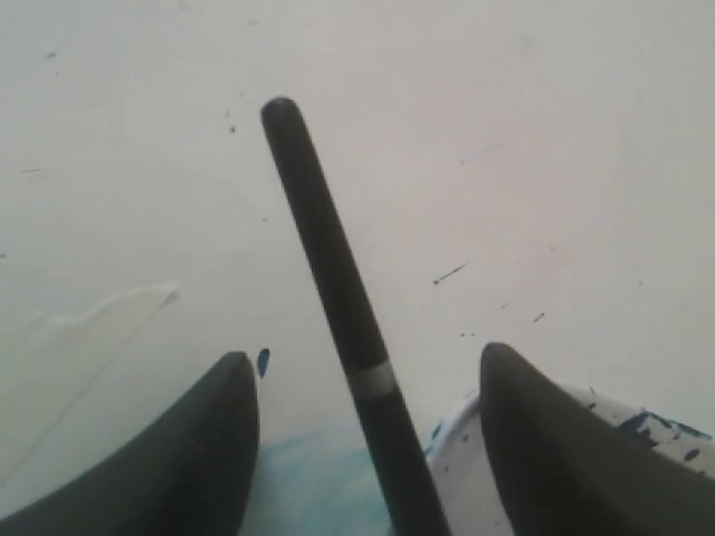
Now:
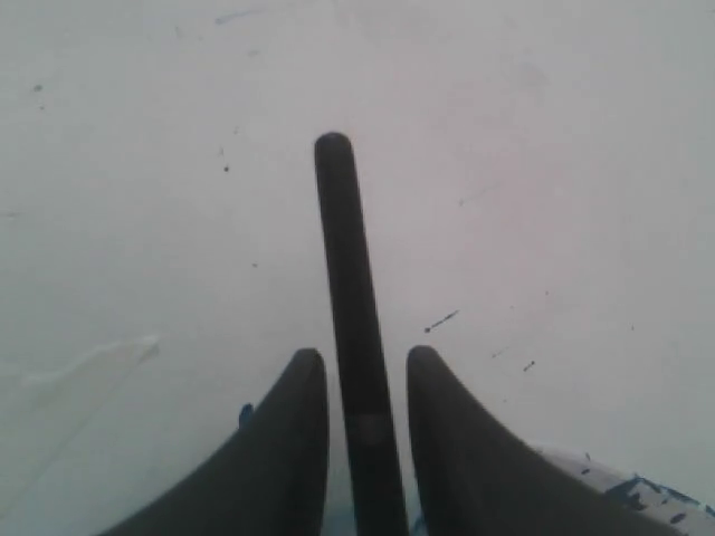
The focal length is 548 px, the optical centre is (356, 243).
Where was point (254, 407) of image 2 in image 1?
[271, 352]
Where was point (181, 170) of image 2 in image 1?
[189, 131]
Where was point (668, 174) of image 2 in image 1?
[666, 136]
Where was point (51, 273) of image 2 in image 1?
[72, 224]
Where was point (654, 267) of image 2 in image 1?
[658, 224]
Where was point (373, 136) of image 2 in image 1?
[372, 100]
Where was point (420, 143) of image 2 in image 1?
[418, 106]
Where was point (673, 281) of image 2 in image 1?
[679, 238]
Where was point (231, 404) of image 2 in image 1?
[249, 348]
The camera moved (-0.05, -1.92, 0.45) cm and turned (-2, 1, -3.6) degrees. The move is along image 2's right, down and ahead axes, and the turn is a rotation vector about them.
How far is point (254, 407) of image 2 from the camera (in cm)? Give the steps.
Same point in image 1: (271, 352)
Lens distortion: small
Corrected for the turn = (271, 352) rotated by (2, -1, 3.6) degrees = (256, 327)
Parallax in y = 327 − 407 = -80 px
Pixels from centre = 327 − 243 = 84 px
Depth = (focal length × move down − pixels from centre × move ahead) / parallax = (548 × (-1.92) − 84 × 0.45) / (-80) = (-1052.16 − 37.8) / (-80) = -1089.96 / (-80) = 13.6 cm
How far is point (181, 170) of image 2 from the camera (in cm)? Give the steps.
Same point in image 1: (189, 131)
Lens distortion: small
Corrected for the turn = (189, 131) rotated by (2, -1, 3.6) degrees = (185, 100)
Parallax in y = 100 − 170 = -70 px
Pixels from centre = 100 − 243 = -143 px
Depth = (focal length × move down − pixels from centre × move ahead) / parallax = (548 × (-1.92) − (-143) × 0.45) / (-70) = (-1052.16 − (-64.35)) / (-70) = -987.81 / (-70) = 14.1 cm
